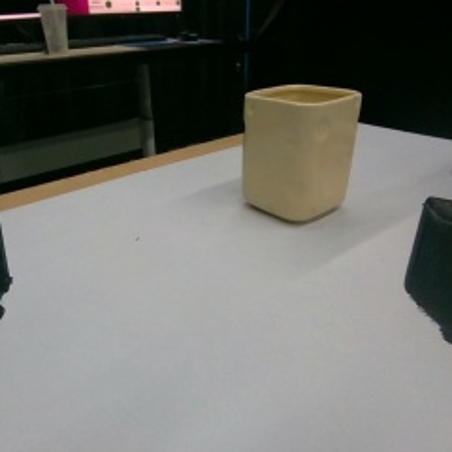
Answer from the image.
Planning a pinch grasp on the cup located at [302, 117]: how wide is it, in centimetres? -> 9.7 cm
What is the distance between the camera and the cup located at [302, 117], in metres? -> 0.329 m
